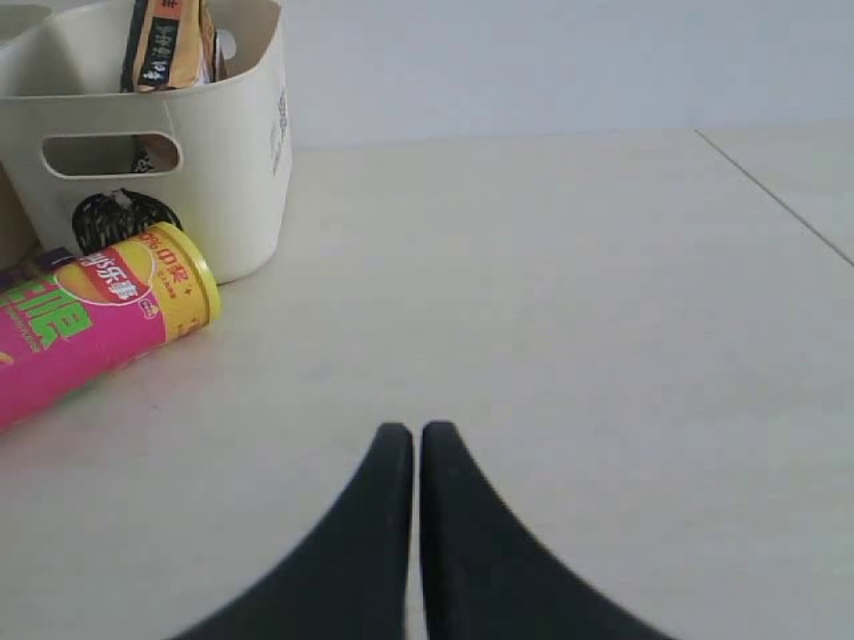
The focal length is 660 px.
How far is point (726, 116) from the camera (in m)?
0.679
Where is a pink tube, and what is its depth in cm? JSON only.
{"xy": [94, 327], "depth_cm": 35.5}
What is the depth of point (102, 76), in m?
0.567
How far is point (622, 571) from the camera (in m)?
0.286
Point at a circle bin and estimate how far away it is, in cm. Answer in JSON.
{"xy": [255, 160], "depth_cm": 43.7}
